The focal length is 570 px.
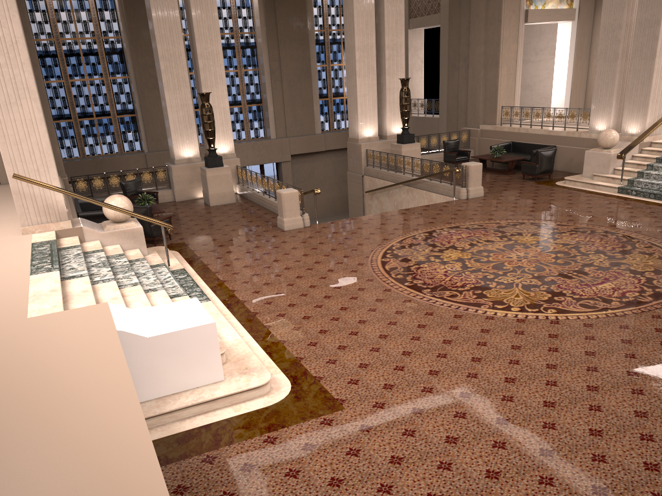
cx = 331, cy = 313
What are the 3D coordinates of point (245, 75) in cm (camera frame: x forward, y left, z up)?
(2296, 343, 961)

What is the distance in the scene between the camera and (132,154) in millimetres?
21342

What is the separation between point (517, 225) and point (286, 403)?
7.59 m

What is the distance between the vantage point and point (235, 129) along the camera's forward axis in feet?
77.0

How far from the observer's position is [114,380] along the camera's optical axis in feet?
14.3

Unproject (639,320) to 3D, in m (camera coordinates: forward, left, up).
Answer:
(7.04, -3.81, -0.08)

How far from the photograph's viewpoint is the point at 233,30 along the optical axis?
2220 centimetres

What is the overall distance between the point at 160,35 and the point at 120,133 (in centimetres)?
790

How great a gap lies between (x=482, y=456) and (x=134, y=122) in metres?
20.9

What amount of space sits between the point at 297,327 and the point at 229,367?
1489mm

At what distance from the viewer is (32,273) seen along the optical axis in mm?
7080

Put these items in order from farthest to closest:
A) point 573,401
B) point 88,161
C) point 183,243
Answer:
point 88,161 → point 183,243 → point 573,401

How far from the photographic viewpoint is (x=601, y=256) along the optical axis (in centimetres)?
937

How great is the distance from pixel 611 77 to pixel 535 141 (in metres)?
3.02

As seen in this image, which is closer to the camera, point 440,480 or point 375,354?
point 440,480

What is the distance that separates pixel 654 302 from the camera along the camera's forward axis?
7518 mm

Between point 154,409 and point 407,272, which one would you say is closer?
point 154,409

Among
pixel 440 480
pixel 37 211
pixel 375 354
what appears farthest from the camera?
pixel 37 211

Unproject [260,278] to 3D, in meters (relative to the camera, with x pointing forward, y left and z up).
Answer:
(9.39, 1.17, 0.58)

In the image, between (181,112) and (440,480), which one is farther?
(181,112)

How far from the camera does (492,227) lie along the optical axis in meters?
11.4

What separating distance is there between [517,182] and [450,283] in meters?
8.25

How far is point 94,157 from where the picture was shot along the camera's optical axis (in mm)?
21109
